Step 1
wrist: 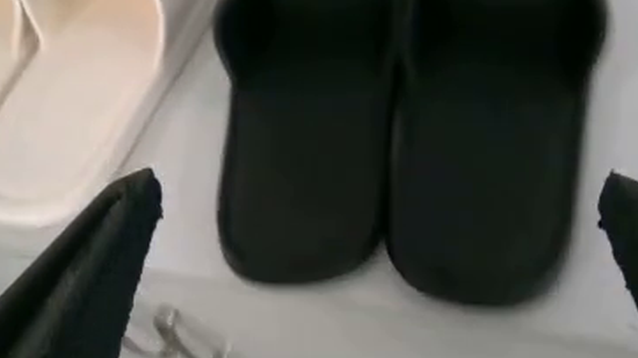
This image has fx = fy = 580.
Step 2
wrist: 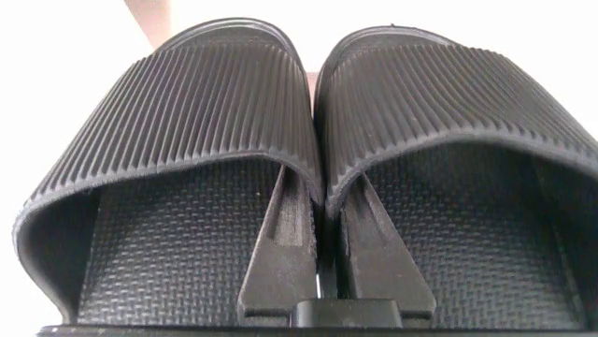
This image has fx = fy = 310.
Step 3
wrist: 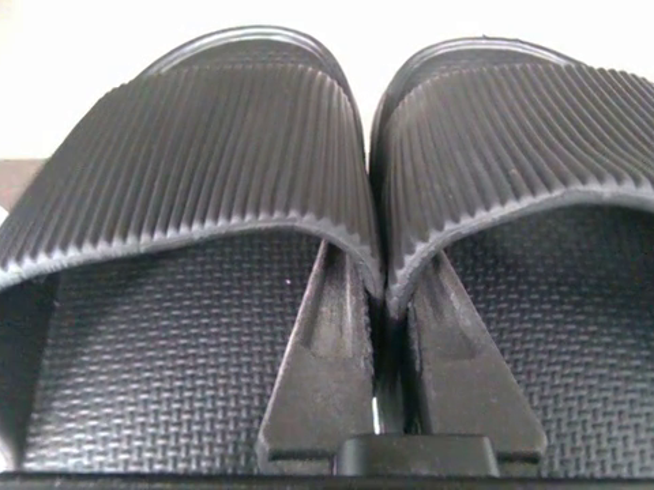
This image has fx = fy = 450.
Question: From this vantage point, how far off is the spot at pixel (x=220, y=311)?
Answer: 11.6 cm

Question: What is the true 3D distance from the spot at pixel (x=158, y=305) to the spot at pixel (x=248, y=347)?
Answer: 2.7 cm

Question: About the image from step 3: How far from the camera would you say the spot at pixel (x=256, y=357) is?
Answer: 10.8 cm

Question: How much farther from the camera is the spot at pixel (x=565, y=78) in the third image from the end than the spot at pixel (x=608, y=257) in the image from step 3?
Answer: 17.3 cm

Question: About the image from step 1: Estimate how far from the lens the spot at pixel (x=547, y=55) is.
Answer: 28.7 cm

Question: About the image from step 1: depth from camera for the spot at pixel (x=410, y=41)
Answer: 29.4 cm

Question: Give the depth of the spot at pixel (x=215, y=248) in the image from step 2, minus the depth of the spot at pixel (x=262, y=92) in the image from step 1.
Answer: -21.0 cm

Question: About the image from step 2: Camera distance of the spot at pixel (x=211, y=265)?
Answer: 10.3 cm

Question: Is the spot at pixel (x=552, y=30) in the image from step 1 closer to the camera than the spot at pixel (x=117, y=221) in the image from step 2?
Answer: No

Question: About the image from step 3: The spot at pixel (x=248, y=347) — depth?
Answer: 10.9 cm

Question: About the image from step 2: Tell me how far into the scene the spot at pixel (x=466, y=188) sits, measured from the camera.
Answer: 11.4 cm

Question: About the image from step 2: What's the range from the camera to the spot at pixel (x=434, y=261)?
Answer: 10.4 cm

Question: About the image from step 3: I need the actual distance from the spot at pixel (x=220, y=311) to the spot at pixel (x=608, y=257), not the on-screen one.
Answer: 10.0 cm

